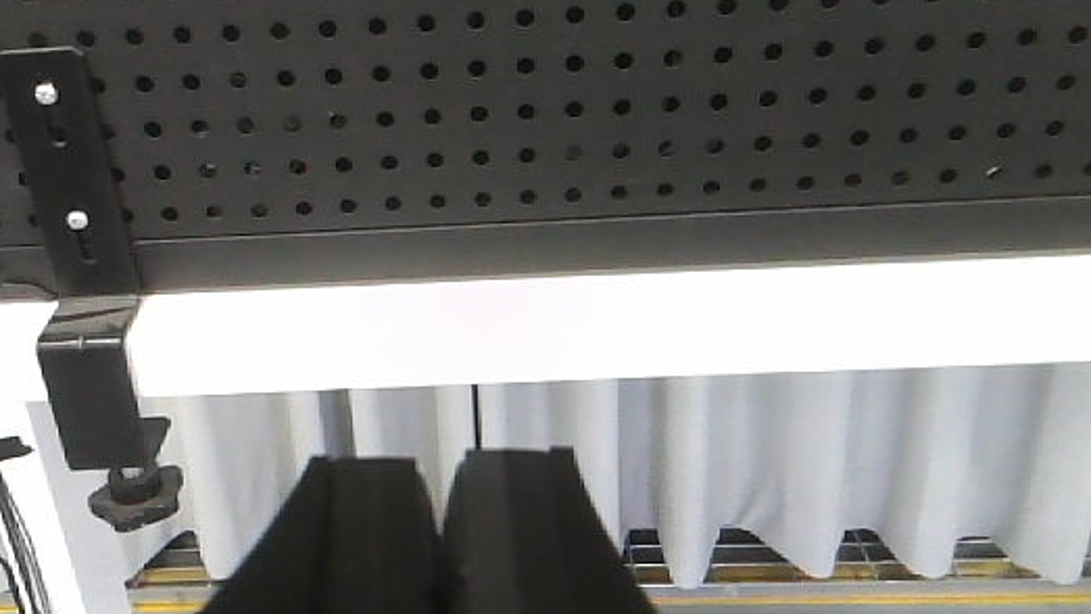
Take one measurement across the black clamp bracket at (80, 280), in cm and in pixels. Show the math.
True size ≈ 18.2 cm
Edges: (32, 51), (133, 527)
Size in the image = sqrt((133 - 32)^2 + (527 - 51)^2) = 487 px
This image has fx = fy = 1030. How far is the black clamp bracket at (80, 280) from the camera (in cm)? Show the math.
Distance from the camera = focal length * true size / size in the image = 1030 * 18.2 / 487 = 38.5 cm
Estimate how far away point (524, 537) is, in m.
0.095
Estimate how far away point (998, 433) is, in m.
1.290
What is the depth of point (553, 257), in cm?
37.5
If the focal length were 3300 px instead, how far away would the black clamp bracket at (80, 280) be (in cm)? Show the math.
Distance from the camera = focal length * true size / size in the image = 3300 * 18.2 / 487 = 123.3 cm
